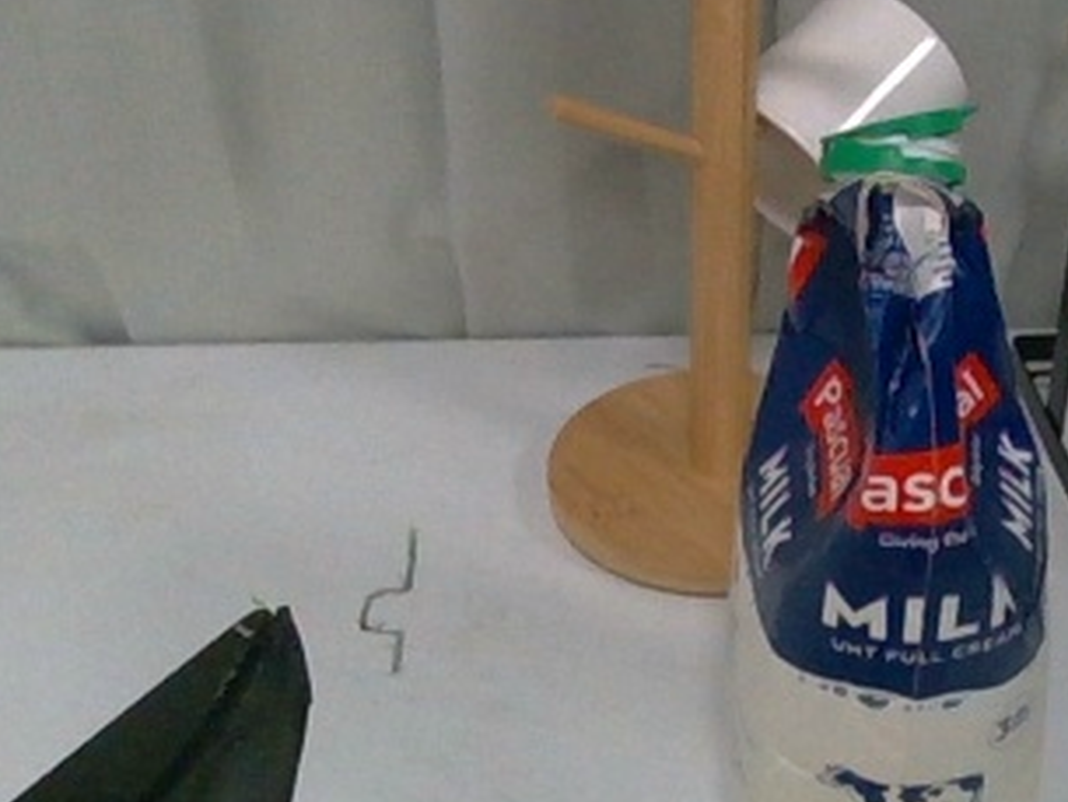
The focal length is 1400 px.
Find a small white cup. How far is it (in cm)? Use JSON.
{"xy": [859, 61], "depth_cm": 46.4}
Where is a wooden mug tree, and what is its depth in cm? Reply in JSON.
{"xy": [642, 467], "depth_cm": 51.9}
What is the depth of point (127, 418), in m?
0.566
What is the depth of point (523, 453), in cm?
55.0
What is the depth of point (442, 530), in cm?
51.0
